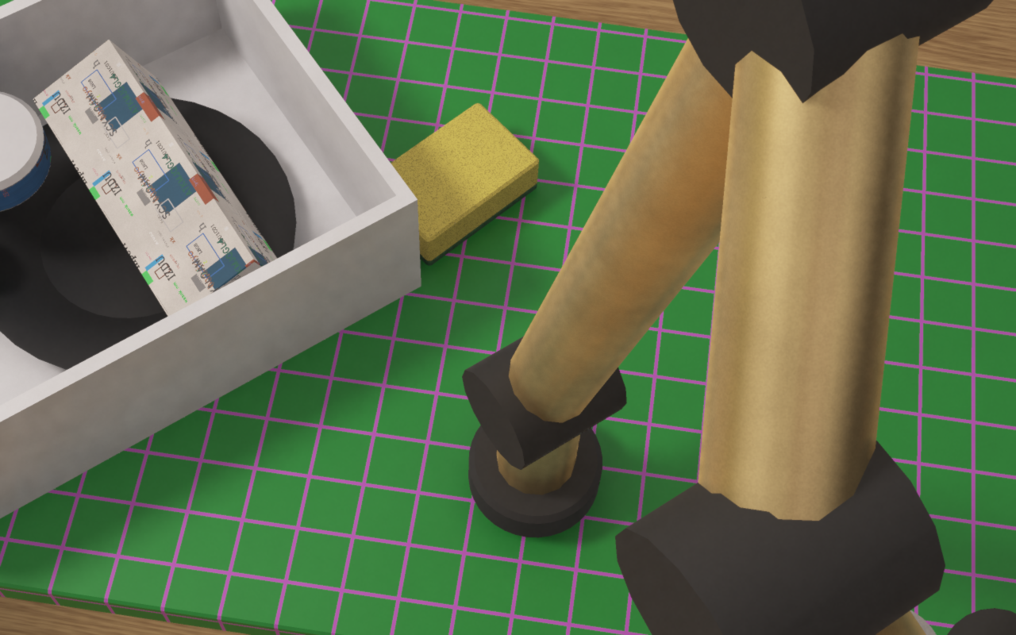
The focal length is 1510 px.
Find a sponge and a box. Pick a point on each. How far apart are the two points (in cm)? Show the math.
Sponge: at (465, 178), depth ≈ 112.7 cm
Box: at (152, 178), depth ≈ 103.9 cm
Difference in the image plane ≈ 21.3 cm
Depth difference = 112.7 - 103.9 = 8.8 cm
Distance = √(difference in the image plane² + depth difference²) = √(21.3² + 8.8²) = 23.0 cm
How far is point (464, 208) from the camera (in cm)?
111.5
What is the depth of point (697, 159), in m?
0.537
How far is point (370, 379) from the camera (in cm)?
109.0
